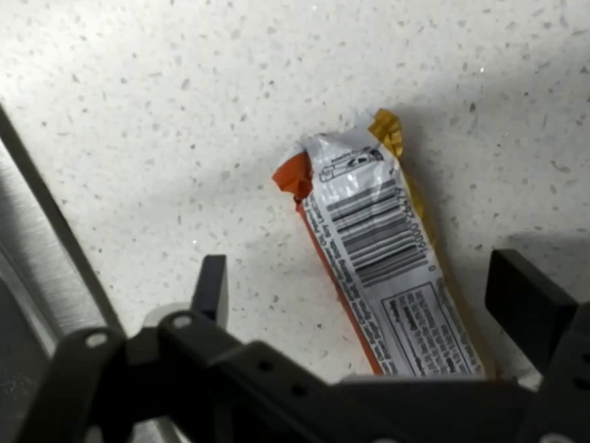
Give me the difference in range between point (178, 246) and the wrapped snack bar located at (387, 248), the first being farther.
0.038 m
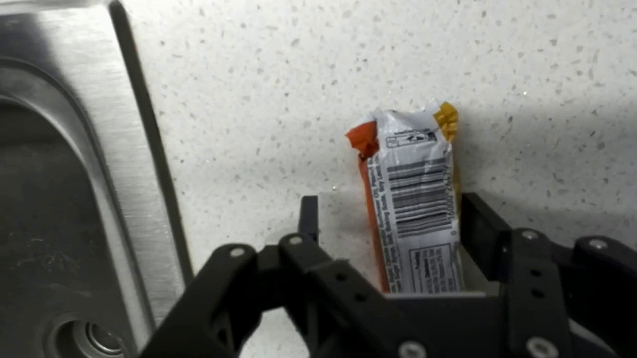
Give me the difference in range between the sink located at (135, 214) and point (554, 66), the first being farther.
0.042 m
